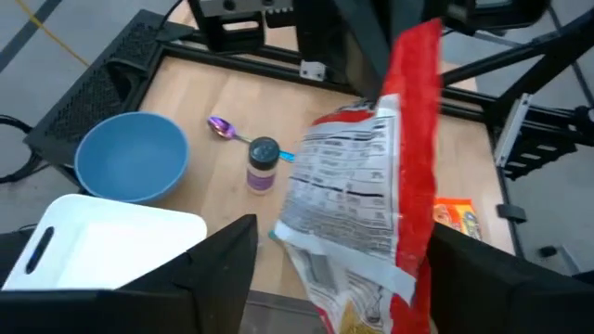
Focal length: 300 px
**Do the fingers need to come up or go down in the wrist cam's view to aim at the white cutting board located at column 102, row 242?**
down

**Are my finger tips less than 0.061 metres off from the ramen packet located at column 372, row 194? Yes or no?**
yes

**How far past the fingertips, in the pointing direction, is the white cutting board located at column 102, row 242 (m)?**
0.269

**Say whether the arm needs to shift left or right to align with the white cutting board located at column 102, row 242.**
left

